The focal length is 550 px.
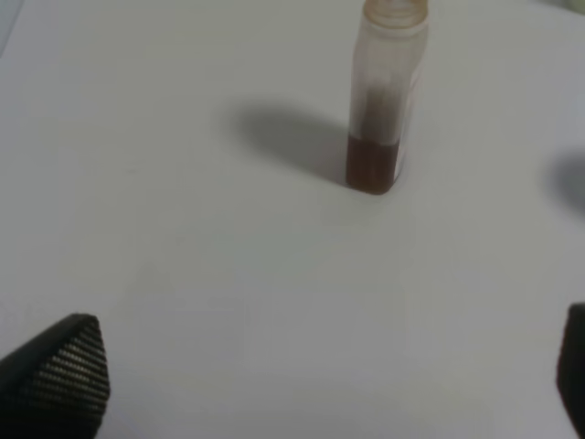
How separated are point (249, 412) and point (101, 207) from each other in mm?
186

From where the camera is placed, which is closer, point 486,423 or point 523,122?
point 486,423

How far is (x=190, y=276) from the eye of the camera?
357mm

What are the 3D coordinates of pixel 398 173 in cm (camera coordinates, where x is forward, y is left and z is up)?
(39.9, -7.7, 3.1)

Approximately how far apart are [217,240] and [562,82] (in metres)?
0.316

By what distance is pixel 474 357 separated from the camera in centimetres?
31.8

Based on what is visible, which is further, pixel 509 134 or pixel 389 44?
pixel 509 134

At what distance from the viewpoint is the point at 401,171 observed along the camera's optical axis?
40.8 cm

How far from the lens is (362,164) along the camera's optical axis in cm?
37.9

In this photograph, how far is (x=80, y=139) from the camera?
441 millimetres

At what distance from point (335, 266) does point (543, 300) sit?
0.417 ft

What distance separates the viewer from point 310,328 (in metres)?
0.332

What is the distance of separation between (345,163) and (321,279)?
10.4 centimetres

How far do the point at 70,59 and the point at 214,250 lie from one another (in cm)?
25.7

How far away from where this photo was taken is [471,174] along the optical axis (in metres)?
0.406

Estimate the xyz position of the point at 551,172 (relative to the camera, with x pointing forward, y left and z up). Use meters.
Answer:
(0.405, -0.188, 0.032)

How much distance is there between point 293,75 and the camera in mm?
481

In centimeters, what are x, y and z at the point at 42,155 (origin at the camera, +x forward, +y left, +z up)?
(43.3, 19.2, 4.7)

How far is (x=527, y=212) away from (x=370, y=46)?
0.166 m

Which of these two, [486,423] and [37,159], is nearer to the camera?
[486,423]

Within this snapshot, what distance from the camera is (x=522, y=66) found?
48.0 centimetres
